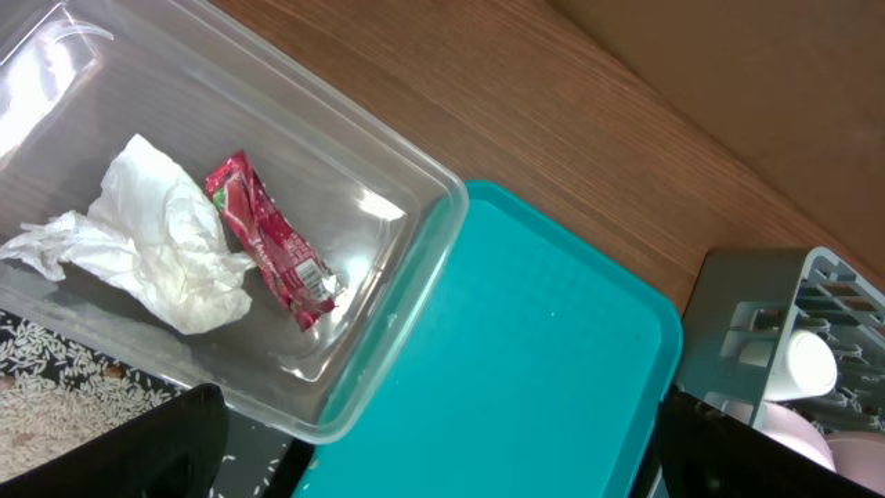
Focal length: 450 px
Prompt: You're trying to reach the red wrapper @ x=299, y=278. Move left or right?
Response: Left.

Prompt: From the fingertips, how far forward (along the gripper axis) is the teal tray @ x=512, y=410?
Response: Around 23.3 cm.

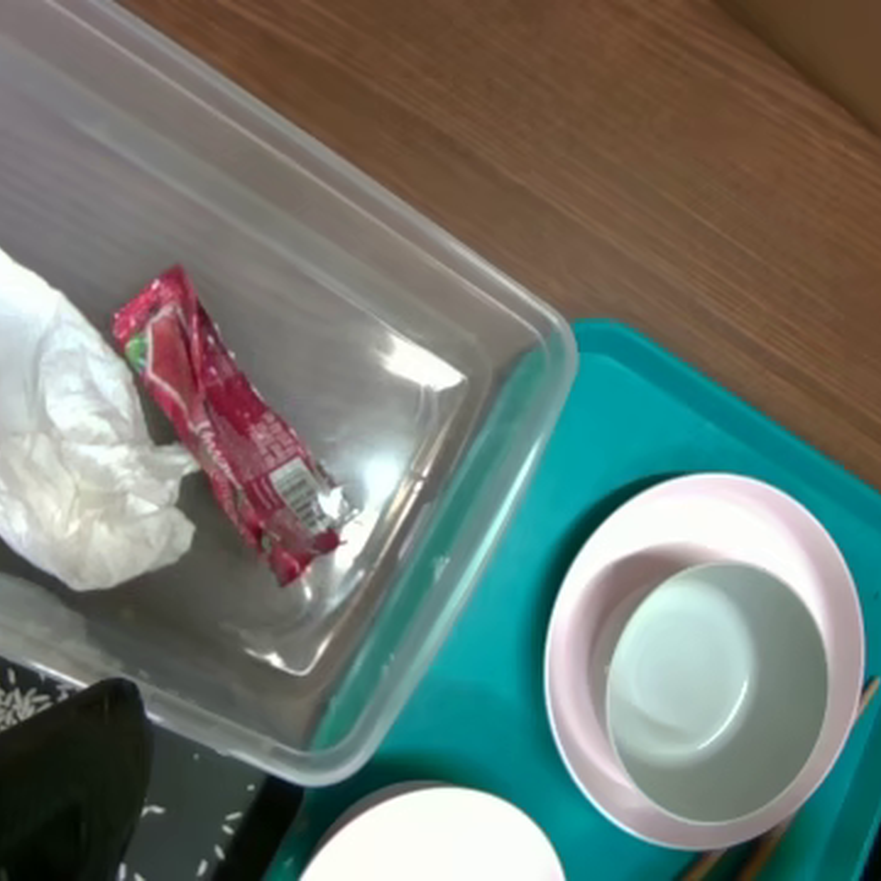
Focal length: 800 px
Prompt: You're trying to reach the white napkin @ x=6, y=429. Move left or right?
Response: Left.

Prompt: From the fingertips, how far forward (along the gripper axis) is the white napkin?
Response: Around 18.6 cm.

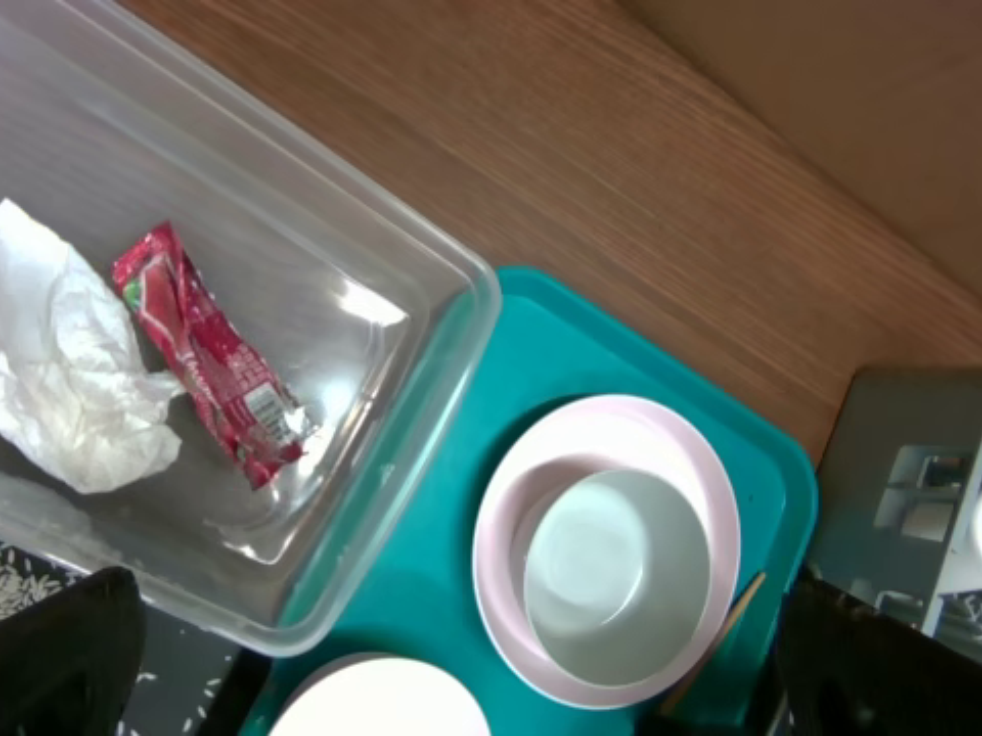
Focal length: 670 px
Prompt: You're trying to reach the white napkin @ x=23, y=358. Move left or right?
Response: Left.

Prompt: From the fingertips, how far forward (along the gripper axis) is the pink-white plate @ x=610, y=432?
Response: Around 28.6 cm.

